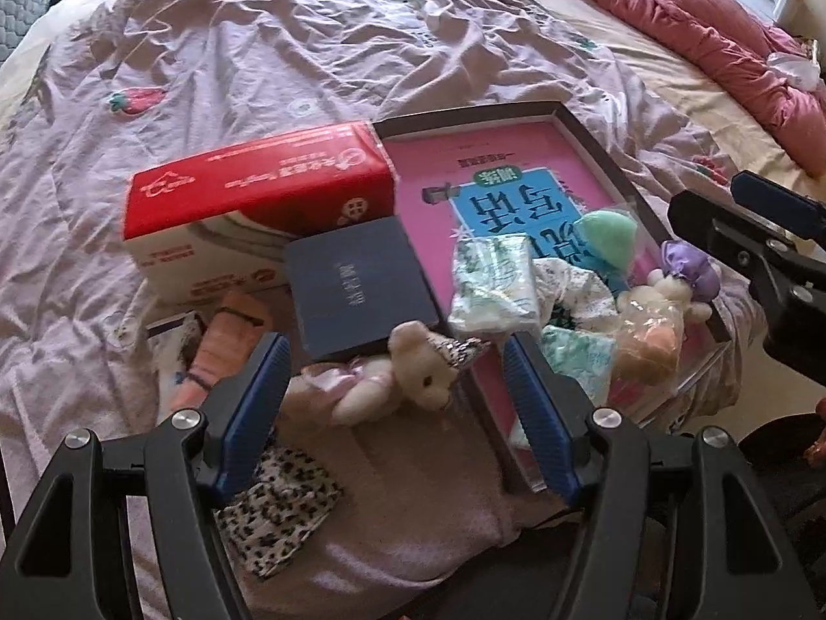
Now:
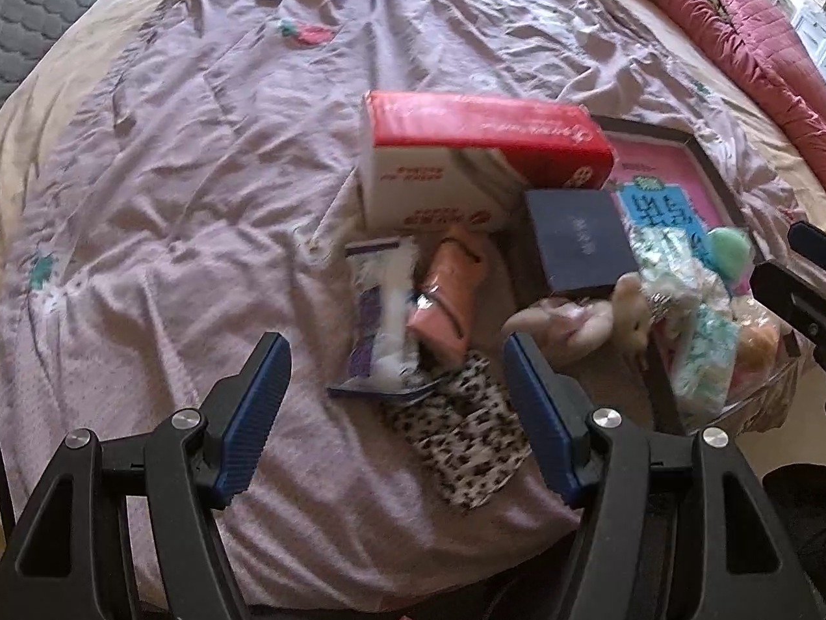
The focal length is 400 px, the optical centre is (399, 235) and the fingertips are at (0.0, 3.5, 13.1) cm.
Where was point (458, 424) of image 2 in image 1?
[242, 497]
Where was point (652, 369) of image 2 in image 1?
[485, 416]
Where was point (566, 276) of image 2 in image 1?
[328, 338]
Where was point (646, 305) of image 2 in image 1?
[437, 355]
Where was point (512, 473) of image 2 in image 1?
[298, 545]
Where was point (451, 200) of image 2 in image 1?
[220, 268]
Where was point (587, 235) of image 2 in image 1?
[355, 282]
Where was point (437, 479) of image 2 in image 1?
[232, 547]
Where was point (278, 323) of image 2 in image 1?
[102, 409]
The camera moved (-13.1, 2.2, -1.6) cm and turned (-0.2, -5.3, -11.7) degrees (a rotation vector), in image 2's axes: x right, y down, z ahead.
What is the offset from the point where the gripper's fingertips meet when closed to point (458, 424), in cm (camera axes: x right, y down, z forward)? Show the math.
In image 1: (242, 497)
Lens distortion: too large to triangulate
Depth by eye ≈ 20.0 cm
Right of the camera ≈ 3.2 cm
Down from the camera ≈ 10.4 cm
Offset = (right, down, depth) − fingertips = (3.2, 10.4, 20.0) − (0.0, 3.5, 13.1) = (3.2, 6.9, 6.9) cm
Between the fingers? no
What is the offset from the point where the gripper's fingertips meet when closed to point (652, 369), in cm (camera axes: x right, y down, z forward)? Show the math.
In image 1: (485, 416)
Lens distortion: too large to triangulate
Depth by eye ≈ 22.9 cm
Right of the camera ≈ 17.8 cm
Down from the camera ≈ 9.4 cm
Offset = (right, down, depth) − fingertips = (17.8, 9.4, 22.9) − (0.0, 3.5, 13.1) = (17.8, 5.9, 9.8) cm
Between the fingers? no
